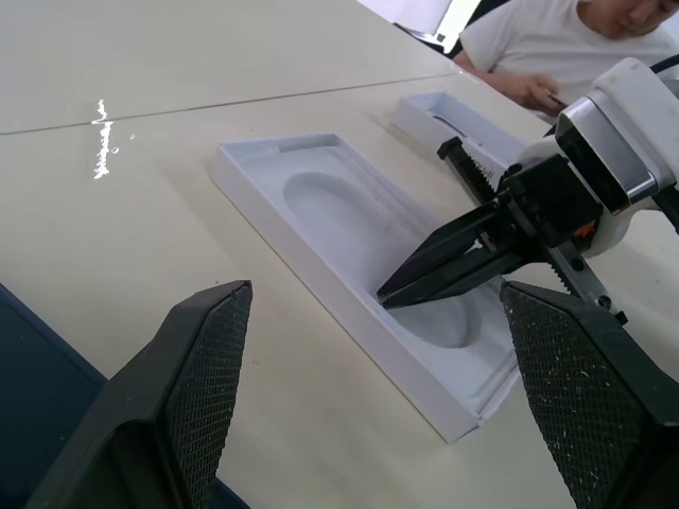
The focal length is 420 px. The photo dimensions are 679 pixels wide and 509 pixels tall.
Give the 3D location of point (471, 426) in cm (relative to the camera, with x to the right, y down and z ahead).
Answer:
(5.5, 7.2, 17.5)

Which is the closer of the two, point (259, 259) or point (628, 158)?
point (628, 158)

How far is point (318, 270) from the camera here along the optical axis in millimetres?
205

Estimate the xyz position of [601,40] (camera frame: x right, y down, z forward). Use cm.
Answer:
(55.7, -46.4, 87.6)

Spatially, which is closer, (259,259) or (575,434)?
(575,434)

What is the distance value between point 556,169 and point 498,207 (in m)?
0.031

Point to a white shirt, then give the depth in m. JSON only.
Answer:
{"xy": [552, 44], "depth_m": 0.899}

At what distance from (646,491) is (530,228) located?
0.453 ft

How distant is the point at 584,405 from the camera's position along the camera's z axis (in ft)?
0.231

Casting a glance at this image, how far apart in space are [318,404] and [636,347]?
0.425 feet

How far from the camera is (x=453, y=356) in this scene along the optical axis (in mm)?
213

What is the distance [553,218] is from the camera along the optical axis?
0.580ft

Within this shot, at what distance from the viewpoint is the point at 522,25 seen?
0.911m

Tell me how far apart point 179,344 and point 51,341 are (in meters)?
0.078

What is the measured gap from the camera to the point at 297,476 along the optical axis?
0.492 feet

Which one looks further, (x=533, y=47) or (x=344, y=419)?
(x=533, y=47)

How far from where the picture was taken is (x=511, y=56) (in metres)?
0.927

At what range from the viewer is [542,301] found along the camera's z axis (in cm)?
8.7
